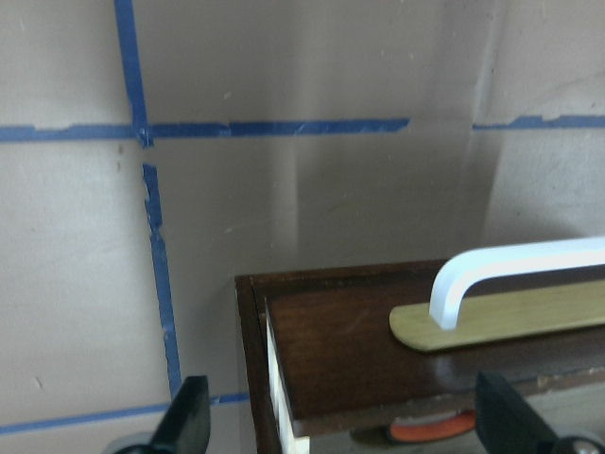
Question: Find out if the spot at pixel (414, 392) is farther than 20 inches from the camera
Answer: no

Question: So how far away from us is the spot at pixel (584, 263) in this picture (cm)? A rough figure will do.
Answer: I'd estimate 24 centimeters.

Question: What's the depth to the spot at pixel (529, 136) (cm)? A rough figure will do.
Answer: Looks like 35 centimeters.

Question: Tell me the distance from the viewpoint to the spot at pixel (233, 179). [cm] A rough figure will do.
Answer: 31 centimeters, roughly.

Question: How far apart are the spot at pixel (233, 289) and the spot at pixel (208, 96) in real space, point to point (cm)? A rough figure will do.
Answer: Roughly 15 centimeters.

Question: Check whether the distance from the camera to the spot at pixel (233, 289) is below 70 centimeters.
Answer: yes

